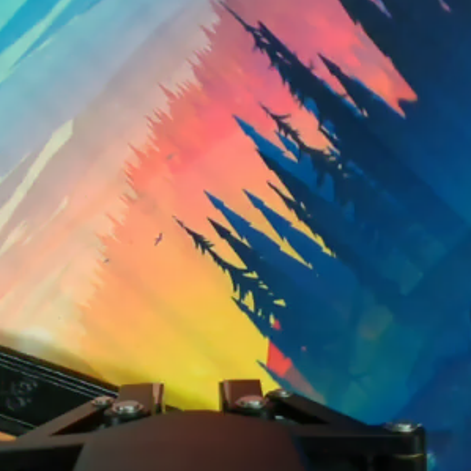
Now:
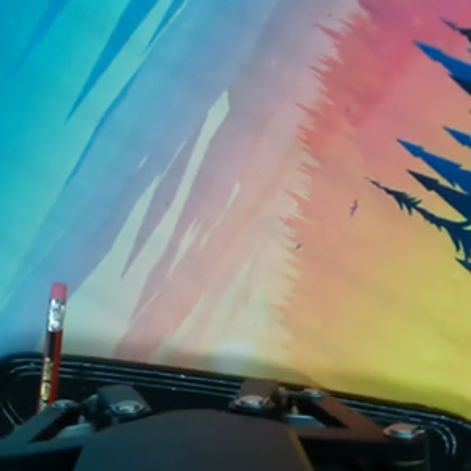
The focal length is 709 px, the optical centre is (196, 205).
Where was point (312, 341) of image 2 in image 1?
[103, 340]
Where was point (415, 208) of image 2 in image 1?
[207, 250]
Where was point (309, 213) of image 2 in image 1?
[121, 235]
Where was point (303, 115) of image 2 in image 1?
[131, 154]
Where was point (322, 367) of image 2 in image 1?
[108, 363]
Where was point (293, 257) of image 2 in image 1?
[101, 269]
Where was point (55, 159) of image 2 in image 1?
out of view
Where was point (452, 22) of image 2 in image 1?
[267, 107]
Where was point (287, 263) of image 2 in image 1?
[94, 273]
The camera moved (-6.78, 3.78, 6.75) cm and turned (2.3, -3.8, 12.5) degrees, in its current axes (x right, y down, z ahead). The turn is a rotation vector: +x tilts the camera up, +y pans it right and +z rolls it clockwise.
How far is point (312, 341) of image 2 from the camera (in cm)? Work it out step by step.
Match in image 1: (103, 340)
Lens distortion: small
With the camera's turn undone = (103, 340) rotated by (-2.3, 3.8, -12.5) degrees = (184, 381)
Shift in x = 184 - 312 = -128 px
Pixels from centre = 184 - 196 = -12 px
Depth = (focal length × move right - pixels from centre × move ahead) / shift = (709 × (-6.78) - (-12) × 6.75) / (-128) = (-4807.02 - (-81)) / (-128) = -4726.02 / (-128) = 36.9 cm
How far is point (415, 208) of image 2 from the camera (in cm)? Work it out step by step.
Match in image 1: (207, 250)
Lens distortion: small
With the camera's turn undone = (207, 250) rotated by (-2.3, 3.8, -12.5) degrees = (267, 270)
Shift in x = 267 - 415 = -148 px
Pixels from centre = 267 - 196 = 71 px
Depth = (focal length × move right - pixels from centre × move ahead) / shift = (709 × (-6.78) - 71 × 6.75) / (-148) = (-4807.02 - 479.25) / (-148) = -5286.27 / (-148) = 35.7 cm
